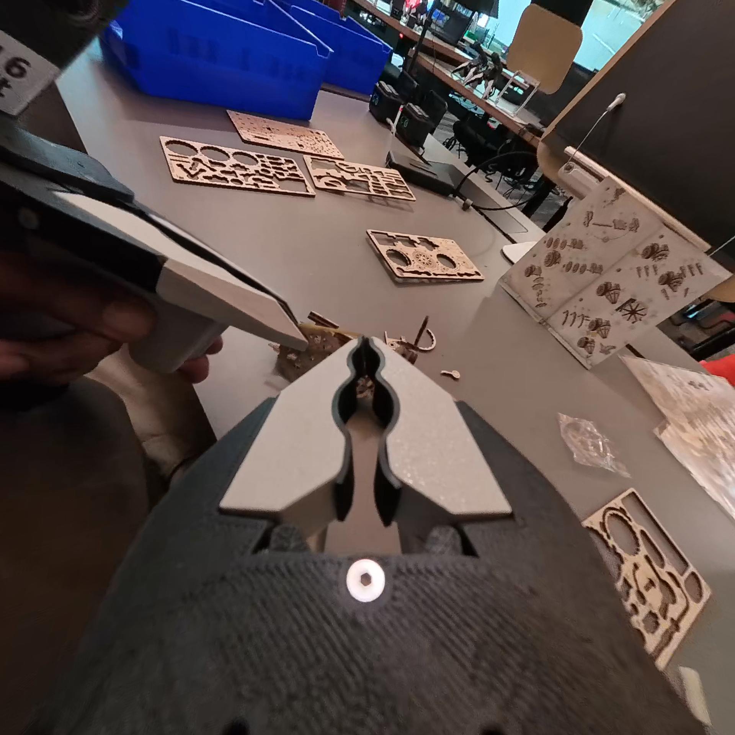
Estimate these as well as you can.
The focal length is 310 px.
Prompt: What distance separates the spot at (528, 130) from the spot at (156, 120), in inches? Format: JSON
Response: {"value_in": 70.6}

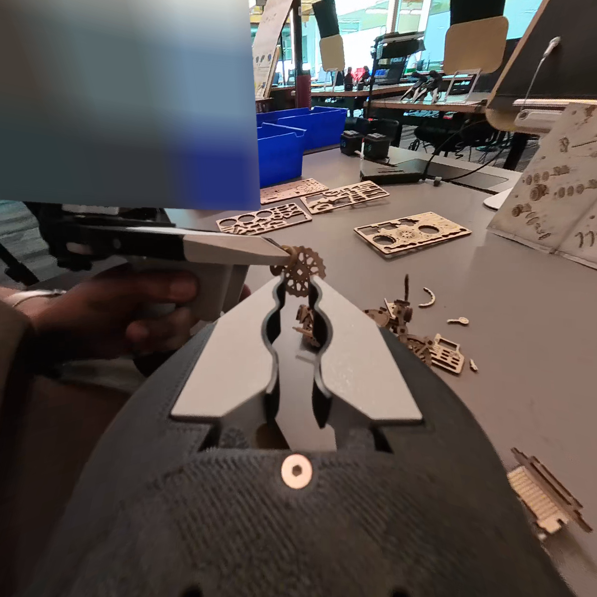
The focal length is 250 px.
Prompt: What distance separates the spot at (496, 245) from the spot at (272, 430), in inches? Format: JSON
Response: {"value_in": 15.9}

